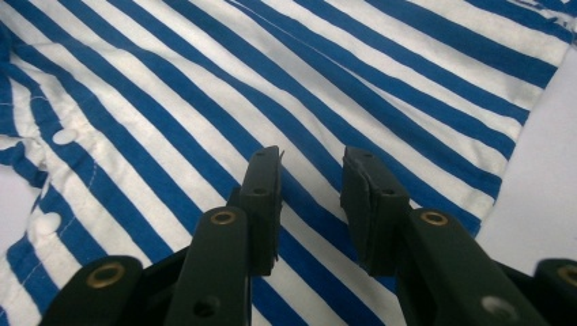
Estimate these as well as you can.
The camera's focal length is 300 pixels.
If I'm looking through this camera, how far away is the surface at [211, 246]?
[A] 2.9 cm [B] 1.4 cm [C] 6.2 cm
[C]
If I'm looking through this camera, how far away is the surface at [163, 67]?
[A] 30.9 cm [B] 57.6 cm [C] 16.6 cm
[C]
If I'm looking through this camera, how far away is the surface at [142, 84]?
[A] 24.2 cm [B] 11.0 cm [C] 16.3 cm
[C]
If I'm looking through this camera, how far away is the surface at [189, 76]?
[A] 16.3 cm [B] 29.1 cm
[A]
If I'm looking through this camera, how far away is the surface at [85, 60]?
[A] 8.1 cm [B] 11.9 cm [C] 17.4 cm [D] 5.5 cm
[C]
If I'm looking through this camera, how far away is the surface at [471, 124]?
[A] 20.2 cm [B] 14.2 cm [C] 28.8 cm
[B]
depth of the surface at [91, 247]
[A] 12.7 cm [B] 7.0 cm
[A]
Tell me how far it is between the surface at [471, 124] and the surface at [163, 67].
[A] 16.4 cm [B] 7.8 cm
[A]
